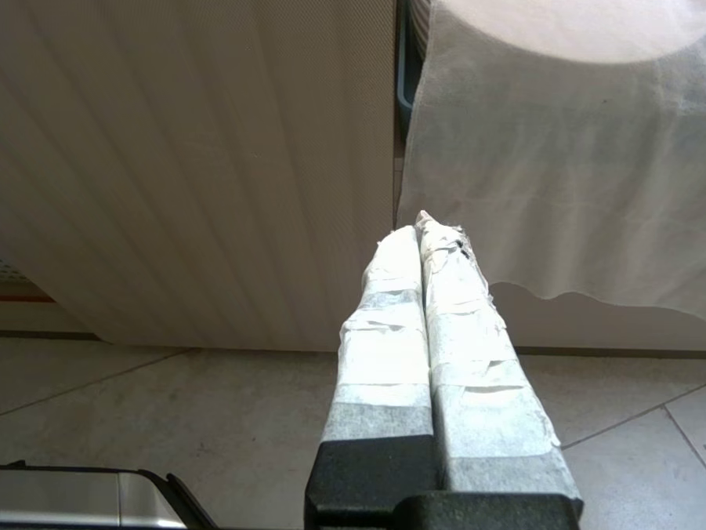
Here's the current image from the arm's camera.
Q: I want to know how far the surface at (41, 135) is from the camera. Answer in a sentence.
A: The camera's distance to the surface at (41, 135) comes out to 38.1 centimetres.
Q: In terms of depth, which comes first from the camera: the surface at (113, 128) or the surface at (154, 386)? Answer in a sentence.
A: Between the surface at (113, 128) and the surface at (154, 386), the one more in the foreground is the surface at (113, 128).
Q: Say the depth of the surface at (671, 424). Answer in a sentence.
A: The distance between the lens and the surface at (671, 424) is 65.3 centimetres.
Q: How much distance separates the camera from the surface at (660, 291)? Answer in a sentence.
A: The distance between the lens and the surface at (660, 291) is 49.4 centimetres.
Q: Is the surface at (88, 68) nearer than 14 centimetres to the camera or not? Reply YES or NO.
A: NO
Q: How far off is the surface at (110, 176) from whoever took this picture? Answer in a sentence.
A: From the look of it, the surface at (110, 176) is 41.5 centimetres from the camera.
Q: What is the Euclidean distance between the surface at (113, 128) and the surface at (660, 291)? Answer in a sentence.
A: The 3D distance between the surface at (113, 128) and the surface at (660, 291) comes to 51.7 centimetres.
